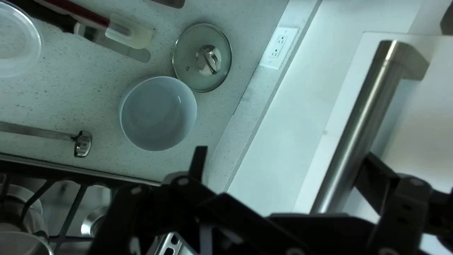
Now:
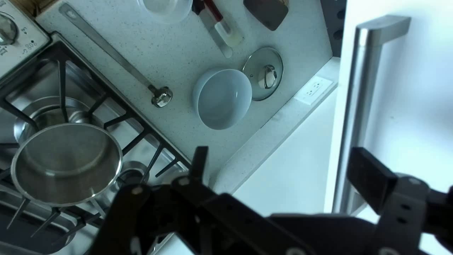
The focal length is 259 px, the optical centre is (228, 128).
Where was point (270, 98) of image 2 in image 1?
[229, 80]
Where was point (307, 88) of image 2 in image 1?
[271, 47]
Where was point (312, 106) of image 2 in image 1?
[281, 69]
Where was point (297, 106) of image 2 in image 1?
[264, 74]
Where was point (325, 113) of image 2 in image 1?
[297, 74]
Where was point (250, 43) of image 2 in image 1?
[168, 31]
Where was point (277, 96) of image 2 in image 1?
[237, 72]
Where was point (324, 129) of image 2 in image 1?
[300, 97]
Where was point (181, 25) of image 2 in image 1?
[60, 55]
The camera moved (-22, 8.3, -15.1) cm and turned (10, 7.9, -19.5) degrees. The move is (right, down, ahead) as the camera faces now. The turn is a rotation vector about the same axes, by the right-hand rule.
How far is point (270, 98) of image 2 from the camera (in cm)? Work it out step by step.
In image 1: (229, 80)
Lens distortion: small
Corrected for the turn = (229, 80) rotated by (-10, -7.9, 19.5) degrees = (202, 122)
Parallax in x = 202 - 270 = -68 px
Pixels from centre = 202 - 228 = -26 px
Depth = (focal length * move right - pixels from centre * move ahead) / parallax = (259 * (-22) - (-26) * (-15.1)) / (-68) = (-5698 - 392.6) / (-68) = -6090.6 / (-68) = 89.6 cm
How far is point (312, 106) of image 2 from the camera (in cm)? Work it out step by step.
In image 1: (281, 69)
Lens distortion: small
Corrected for the turn = (281, 69) rotated by (-10, -7.9, 19.5) degrees = (253, 129)
Parallax in x = 253 - 312 = -59 px
Pixels from centre = 253 - 228 = 25 px
Depth = (focal length * move right - pixels from centre * move ahead) / parallax = (259 * (-22) - 25 * (-15.1)) / (-59) = (-5698 - (-377.5)) / (-59) = -5320.5 / (-59) = 90.2 cm
